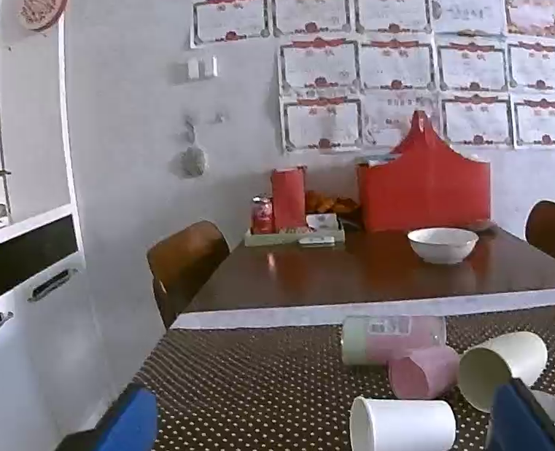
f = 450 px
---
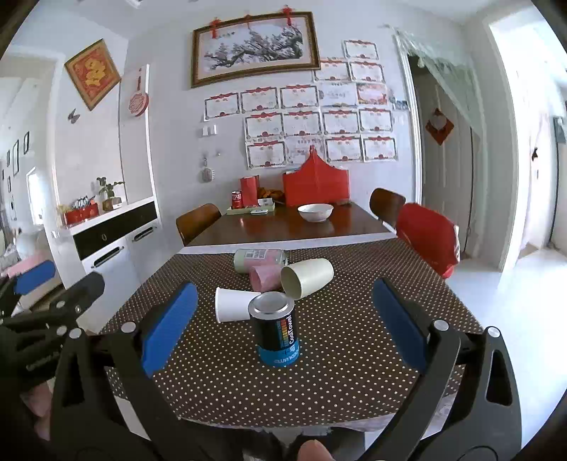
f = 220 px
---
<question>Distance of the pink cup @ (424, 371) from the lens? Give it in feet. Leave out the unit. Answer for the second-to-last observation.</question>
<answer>1.5</answer>
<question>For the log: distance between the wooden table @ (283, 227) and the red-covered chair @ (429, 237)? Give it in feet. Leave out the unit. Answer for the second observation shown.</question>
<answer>2.0</answer>
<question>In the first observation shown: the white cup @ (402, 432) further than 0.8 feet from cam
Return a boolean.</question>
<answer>True</answer>
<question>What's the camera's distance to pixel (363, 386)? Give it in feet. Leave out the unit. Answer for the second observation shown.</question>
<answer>0.7</answer>
